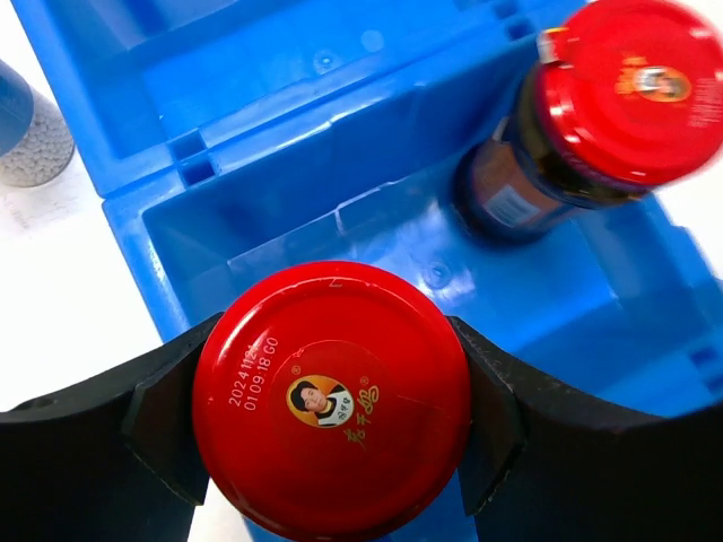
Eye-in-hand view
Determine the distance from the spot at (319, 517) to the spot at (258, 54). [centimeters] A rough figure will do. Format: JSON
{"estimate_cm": 27}
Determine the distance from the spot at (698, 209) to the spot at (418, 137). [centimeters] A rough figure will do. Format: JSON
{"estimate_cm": 20}
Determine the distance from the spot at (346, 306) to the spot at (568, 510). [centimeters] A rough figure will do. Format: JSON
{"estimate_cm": 6}
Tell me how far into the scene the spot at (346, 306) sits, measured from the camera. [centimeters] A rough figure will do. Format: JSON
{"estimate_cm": 10}
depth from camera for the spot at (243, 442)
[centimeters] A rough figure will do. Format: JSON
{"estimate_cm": 10}
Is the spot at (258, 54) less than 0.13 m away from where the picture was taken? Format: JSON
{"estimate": false}
